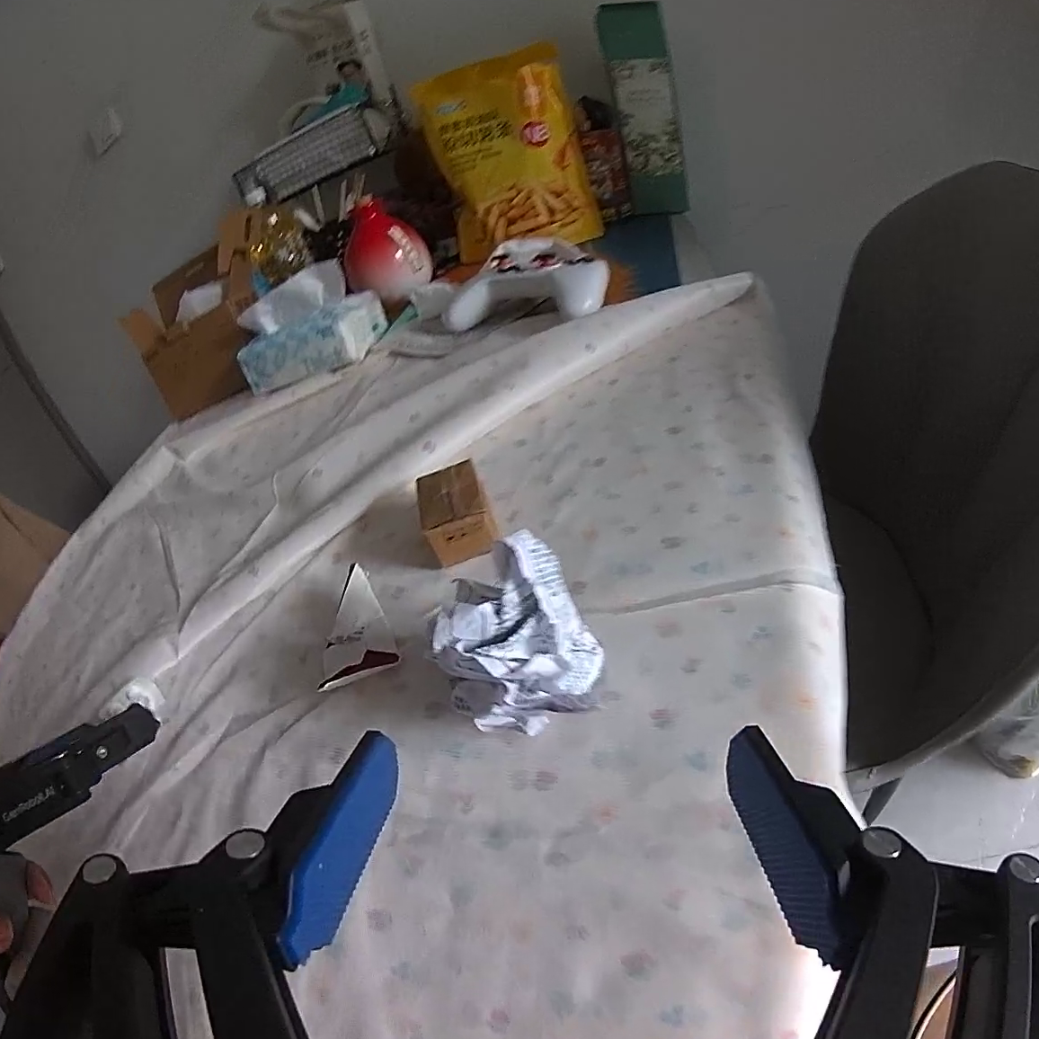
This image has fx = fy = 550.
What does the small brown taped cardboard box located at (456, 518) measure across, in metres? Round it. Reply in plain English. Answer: Probably around 0.03 metres.
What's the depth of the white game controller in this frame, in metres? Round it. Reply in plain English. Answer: Around 0.41 metres.
